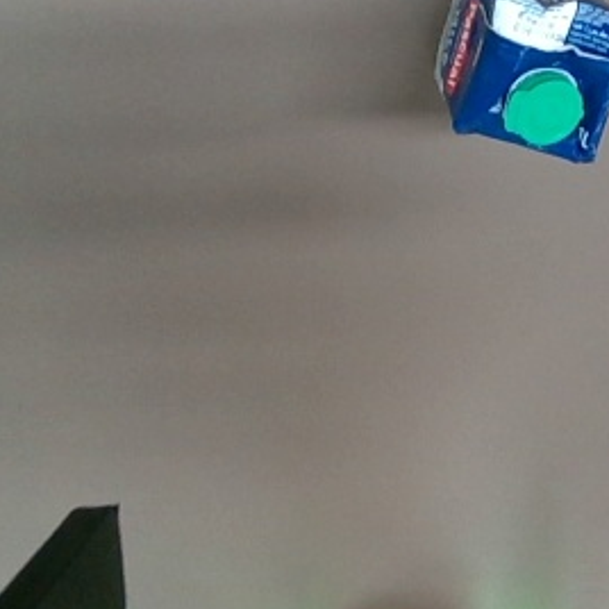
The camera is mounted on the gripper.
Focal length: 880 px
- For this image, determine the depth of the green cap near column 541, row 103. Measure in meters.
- I'd say 0.371 m.
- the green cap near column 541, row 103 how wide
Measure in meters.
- Probably around 0.033 m.
